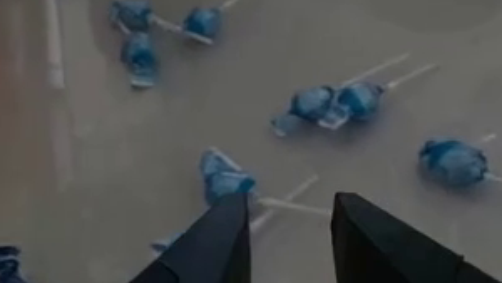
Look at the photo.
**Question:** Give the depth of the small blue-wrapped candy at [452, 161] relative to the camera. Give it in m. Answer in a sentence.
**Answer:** I'd say 0.247 metres.

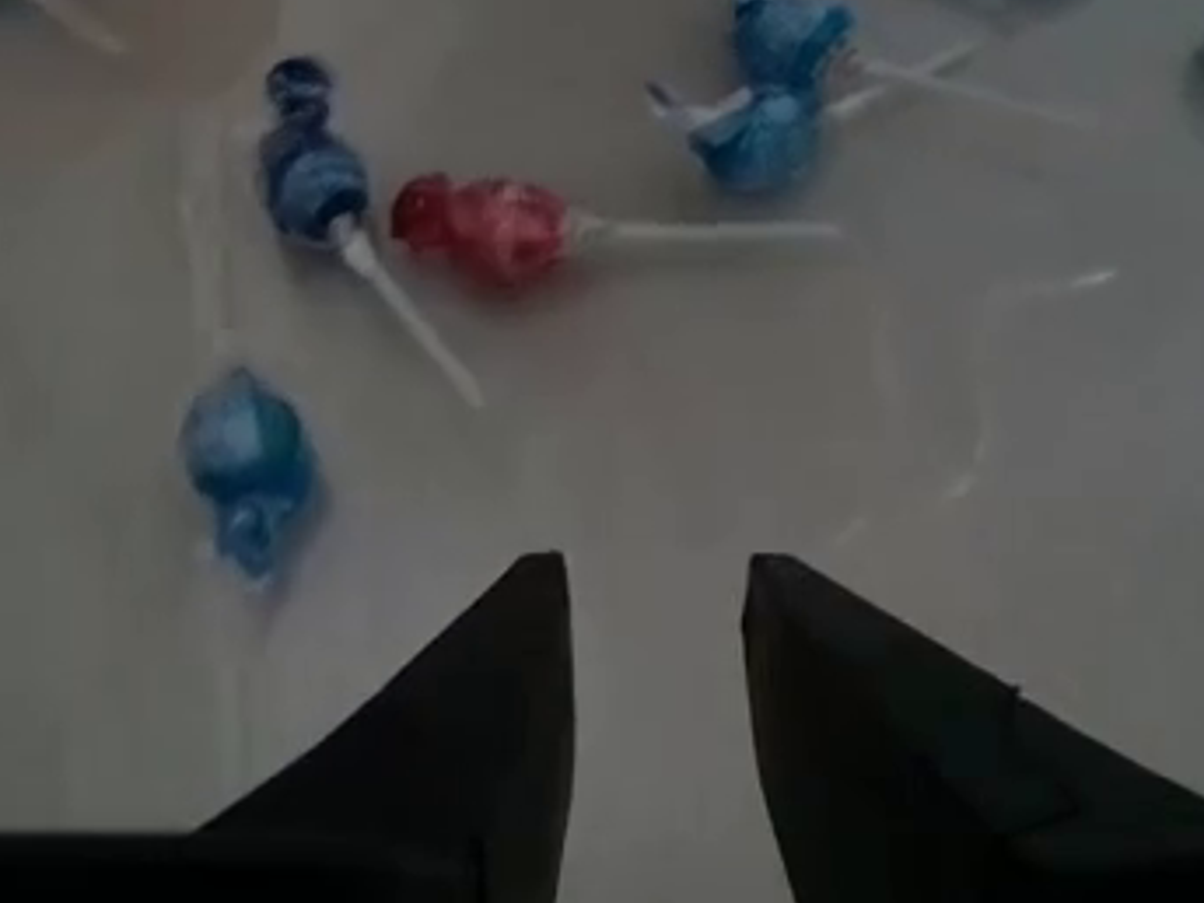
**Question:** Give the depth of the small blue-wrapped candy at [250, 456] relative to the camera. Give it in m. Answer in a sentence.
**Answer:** I'd say 0.176 metres.

